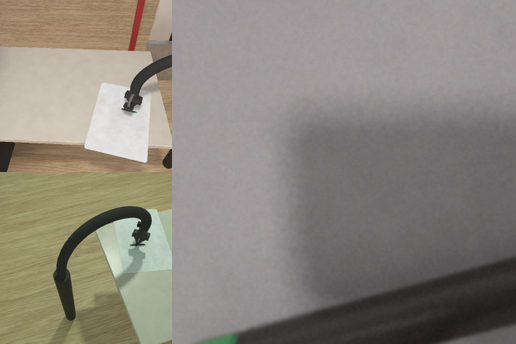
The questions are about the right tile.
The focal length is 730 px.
What's the camera depth reading for the pen seen at (505, 292)? (in millimetres) Number only.
=> 100
Check whether the distance from the camera to the surface at (472, 251) is below 52 millimetres. True or false?
=> False
What is the depth value of the surface at (395, 173)? (in millimetres) Number only.
=> 104
depth of the surface at (426, 95)
(in millimetres) Number only.
=> 100
Is it more than 200 millimetres from the camera to the surface at (292, 143)? True or false?
=> False
So how far away from us is the surface at (328, 77) in this picture? (in millimetres) Number only.
=> 100
the depth at the surface at (417, 177)? (in millimetres) Number only.
=> 104
